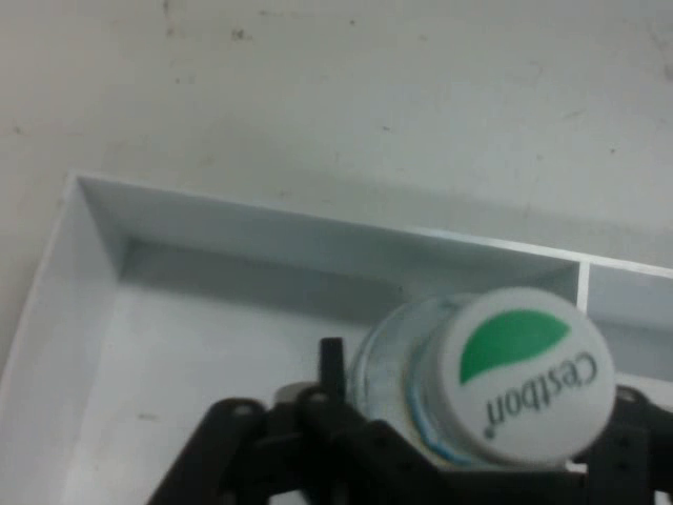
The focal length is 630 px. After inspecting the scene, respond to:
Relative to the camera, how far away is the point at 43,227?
0.304 m

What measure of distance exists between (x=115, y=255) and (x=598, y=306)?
0.699 ft

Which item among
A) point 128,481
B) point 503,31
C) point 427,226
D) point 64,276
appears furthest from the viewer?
point 503,31

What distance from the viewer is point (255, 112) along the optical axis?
1.080 feet

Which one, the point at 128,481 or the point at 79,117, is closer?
the point at 128,481

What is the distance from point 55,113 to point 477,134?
21.5 cm

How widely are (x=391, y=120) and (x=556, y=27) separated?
0.361 feet

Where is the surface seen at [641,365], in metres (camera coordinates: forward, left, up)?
(0.295, -0.140, -0.052)

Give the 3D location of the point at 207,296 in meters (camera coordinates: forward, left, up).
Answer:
(0.296, 0.060, -0.021)

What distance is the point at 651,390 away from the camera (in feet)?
0.960

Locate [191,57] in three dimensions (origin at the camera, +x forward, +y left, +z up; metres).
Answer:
(0.336, 0.076, 0.102)

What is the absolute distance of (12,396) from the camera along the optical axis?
0.208 meters

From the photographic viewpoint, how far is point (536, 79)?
13.54 inches

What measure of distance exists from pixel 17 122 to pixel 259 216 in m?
0.160

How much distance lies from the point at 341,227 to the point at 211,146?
115mm

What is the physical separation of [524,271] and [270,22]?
19.5 cm

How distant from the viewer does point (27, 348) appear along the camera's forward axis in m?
0.214

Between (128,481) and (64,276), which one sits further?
(128,481)

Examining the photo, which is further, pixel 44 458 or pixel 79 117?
pixel 79 117

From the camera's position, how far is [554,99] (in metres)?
0.341

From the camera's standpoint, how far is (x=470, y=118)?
33.5cm

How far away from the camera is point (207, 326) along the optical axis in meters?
0.292

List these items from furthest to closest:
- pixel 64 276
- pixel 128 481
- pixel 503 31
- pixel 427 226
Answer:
pixel 503 31 > pixel 427 226 > pixel 128 481 > pixel 64 276
